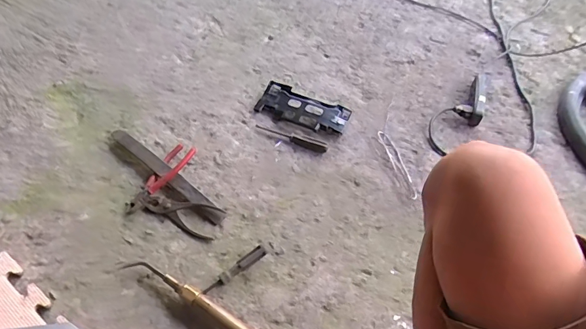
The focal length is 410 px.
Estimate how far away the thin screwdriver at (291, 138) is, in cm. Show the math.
Edge pixels: (255, 124), (327, 150)
Real span across the line of sight ≈ 16.3 cm
Apparent span = √((327 - 255)² + (150 - 124)²) = 77 px
Distance = focal length × real span / apparent span = 410 × 16.3 / 77 = 86.8 cm
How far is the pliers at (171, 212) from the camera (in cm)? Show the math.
Edge pixels: (135, 204), (214, 238)
Real span across the line of sight ≈ 16.0 cm
Apparent span = √((214 - 135)² + (238 - 204)²) = 86 px
Distance = focal length × real span / apparent span = 410 × 16.0 / 86 = 76.3 cm
